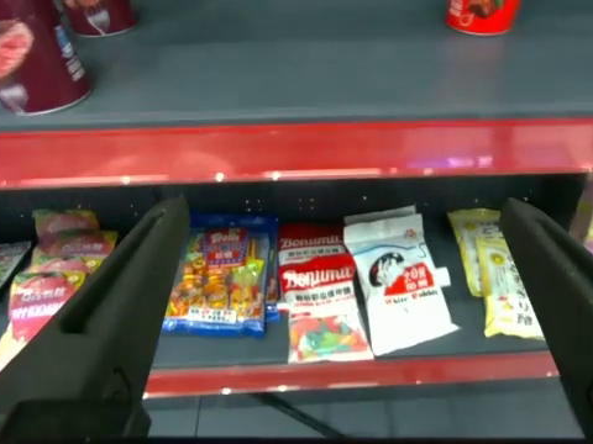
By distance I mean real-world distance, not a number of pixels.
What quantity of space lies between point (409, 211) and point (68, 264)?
1.969 feet

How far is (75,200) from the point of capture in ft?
2.490

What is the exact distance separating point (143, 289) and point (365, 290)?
22.57 inches

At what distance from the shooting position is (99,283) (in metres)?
0.089

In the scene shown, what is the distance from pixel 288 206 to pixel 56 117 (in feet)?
1.585

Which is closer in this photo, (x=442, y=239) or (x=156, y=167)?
(x=156, y=167)

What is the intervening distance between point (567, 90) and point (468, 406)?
0.830m

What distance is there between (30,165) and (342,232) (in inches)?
20.26

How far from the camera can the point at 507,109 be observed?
0.288m

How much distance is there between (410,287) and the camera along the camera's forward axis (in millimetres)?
628

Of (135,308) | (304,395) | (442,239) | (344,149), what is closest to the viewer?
(135,308)

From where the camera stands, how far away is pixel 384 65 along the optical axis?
0.350m

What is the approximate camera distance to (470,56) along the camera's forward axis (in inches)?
14.13

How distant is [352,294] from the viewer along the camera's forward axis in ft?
2.049

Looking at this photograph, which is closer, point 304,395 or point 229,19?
point 229,19

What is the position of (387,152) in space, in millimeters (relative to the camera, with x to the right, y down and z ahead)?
(67, -51, 296)

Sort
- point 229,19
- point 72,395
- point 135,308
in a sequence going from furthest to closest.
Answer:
point 229,19, point 135,308, point 72,395

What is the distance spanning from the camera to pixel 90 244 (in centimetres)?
74.4

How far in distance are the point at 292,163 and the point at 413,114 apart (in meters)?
0.095

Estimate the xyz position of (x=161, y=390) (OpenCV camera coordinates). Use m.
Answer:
(-0.201, 0.252, 0.608)

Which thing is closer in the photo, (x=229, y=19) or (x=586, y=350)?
(x=586, y=350)

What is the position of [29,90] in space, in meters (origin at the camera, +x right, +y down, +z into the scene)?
(-0.192, -0.095, 0.301)

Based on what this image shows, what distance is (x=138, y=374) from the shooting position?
0.089m
